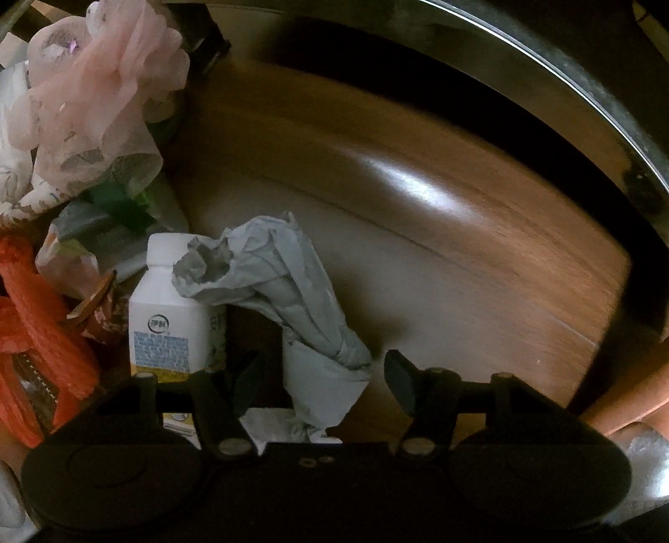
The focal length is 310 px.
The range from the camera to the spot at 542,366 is 174mm.
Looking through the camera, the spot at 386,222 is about 177mm away.
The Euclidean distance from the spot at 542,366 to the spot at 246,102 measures 268mm.
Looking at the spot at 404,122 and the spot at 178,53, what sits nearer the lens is the spot at 178,53.
